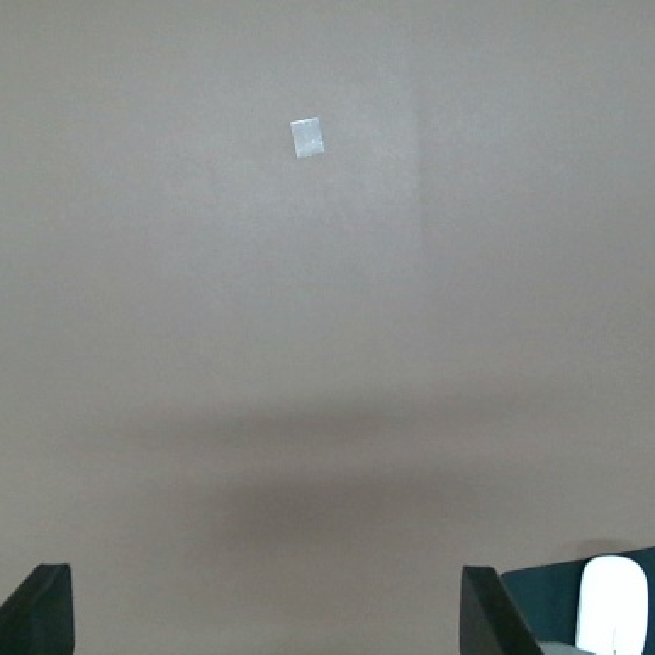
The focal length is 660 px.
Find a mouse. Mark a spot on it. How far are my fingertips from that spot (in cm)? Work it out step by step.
Where the fingertips would meet: pixel (267, 581), depth ≈ 16.4 cm
Mouse: pixel (615, 604), depth ≈ 55.9 cm
Ahead = object depth − fingertip depth = 55.9 − 16.4 = 39.5 cm
Right of the fingertips ≈ 27.3 cm
Down from the fingertips ≈ 17.1 cm
Distance = √(ahead² + right² + down²) = √(39.5² + 27.3² + 17.1²) = 51.0 cm
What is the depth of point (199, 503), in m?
0.594
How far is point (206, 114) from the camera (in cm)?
54.5
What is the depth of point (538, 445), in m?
0.571
